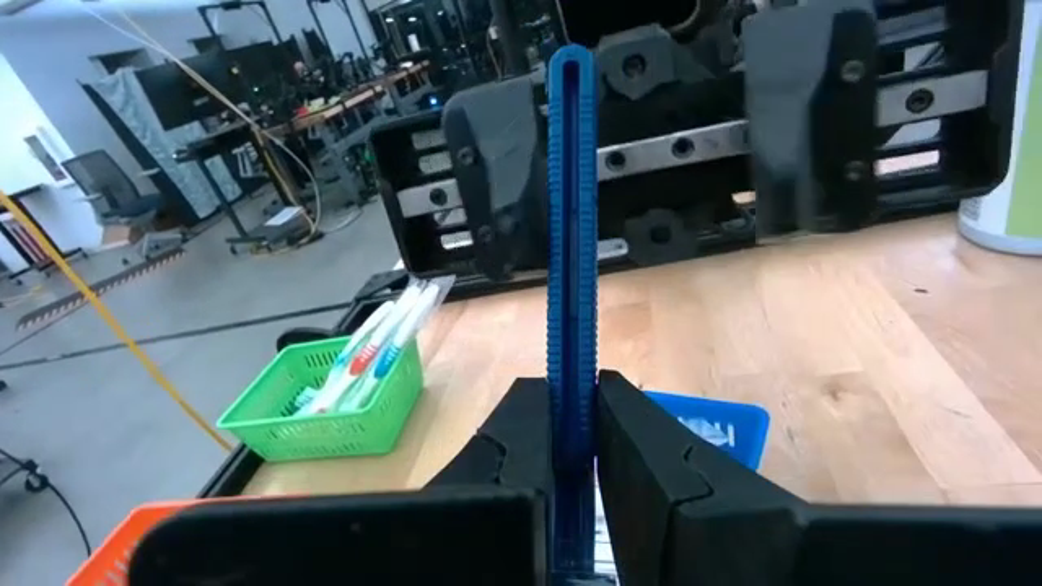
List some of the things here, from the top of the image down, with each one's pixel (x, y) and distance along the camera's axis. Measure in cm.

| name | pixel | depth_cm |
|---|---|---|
| computer monitor | [318, 49] | 494.9 |
| computer monitor | [256, 64] | 419.7 |
| computer monitor | [176, 100] | 393.2 |
| desk | [233, 135] | 419.6 |
| black office chair | [114, 199] | 488.6 |
| desk | [899, 363] | 34.9 |
| green plastic basket | [259, 417] | 46.2 |
| blue plastic box | [744, 425] | 27.7 |

